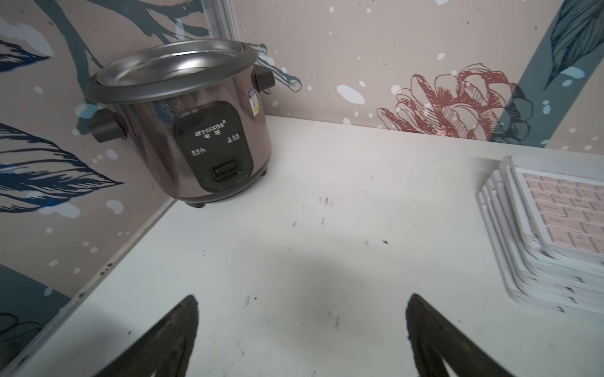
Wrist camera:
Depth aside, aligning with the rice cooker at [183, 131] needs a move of twelve centimetres to the left and four centimetres up.
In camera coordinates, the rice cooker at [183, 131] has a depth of twenty-two centimetres.
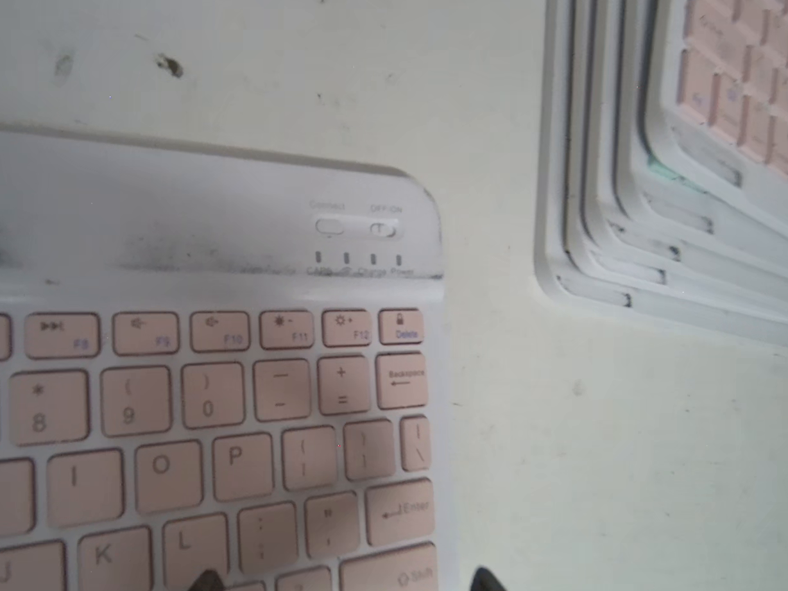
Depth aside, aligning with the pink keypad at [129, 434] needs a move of five centimetres to the left and three centimetres up.
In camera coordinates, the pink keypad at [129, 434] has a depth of nine centimetres.
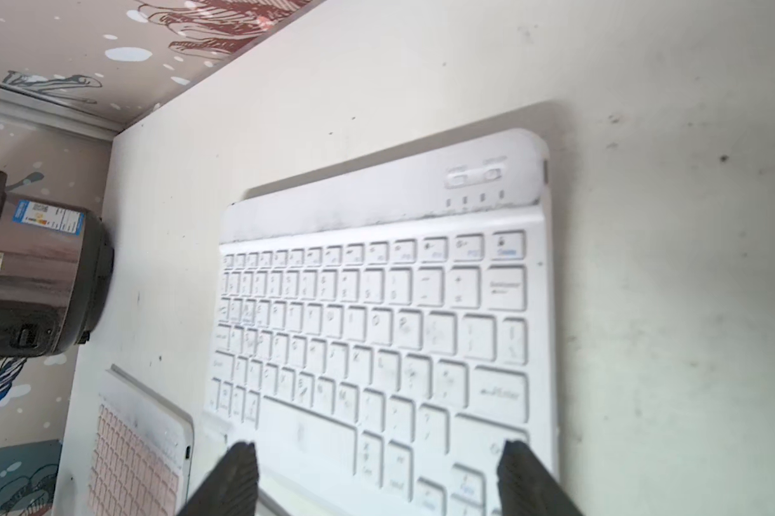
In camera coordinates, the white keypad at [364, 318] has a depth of twenty centimetres.
